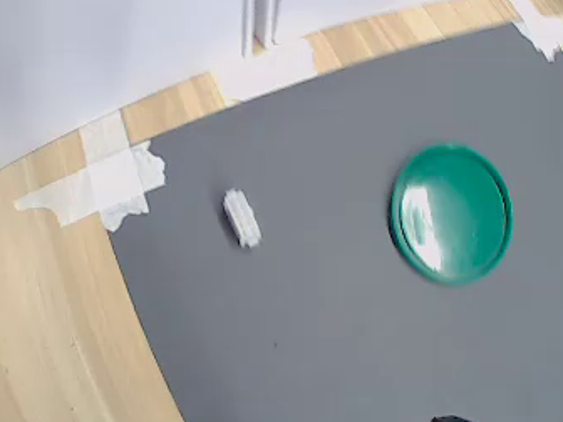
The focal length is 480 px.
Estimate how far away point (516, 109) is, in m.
0.298
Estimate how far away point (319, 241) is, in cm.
26.7
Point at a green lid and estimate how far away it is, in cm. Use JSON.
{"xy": [453, 213], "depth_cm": 27.1}
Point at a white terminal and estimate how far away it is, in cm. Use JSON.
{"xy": [242, 220], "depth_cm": 24.8}
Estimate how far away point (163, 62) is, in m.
0.261
